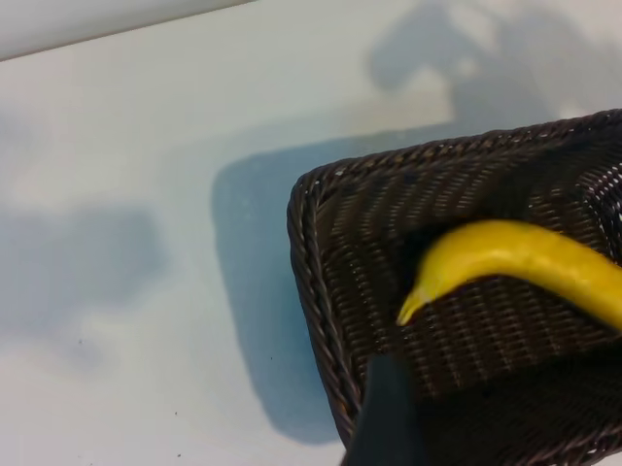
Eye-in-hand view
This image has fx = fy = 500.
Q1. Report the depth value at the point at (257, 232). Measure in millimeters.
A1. ~272 millimeters

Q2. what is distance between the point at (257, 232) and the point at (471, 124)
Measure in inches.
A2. ~6.2 inches

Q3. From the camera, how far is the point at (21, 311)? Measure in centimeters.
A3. ~23.6 centimeters

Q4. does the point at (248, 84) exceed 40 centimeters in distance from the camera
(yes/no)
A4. no

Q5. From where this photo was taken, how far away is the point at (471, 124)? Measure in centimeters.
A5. ~32.4 centimeters

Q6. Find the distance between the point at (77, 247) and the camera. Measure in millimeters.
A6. ~251 millimeters

